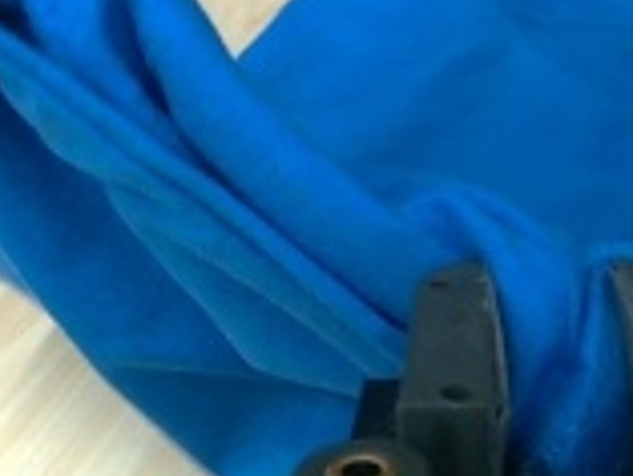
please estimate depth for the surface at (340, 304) Roughly 100mm from the viewpoint.
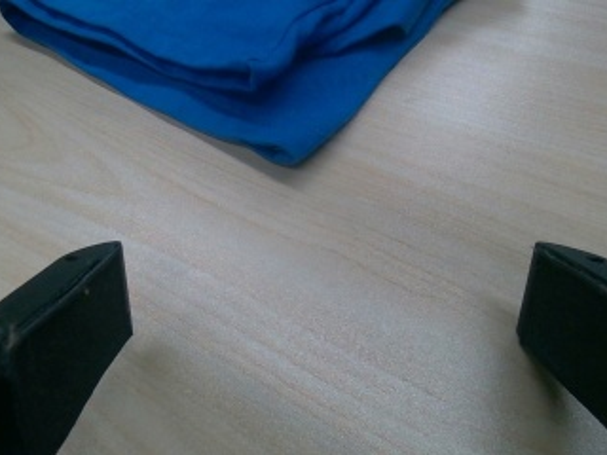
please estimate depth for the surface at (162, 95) Roughly 150mm from the viewpoint.
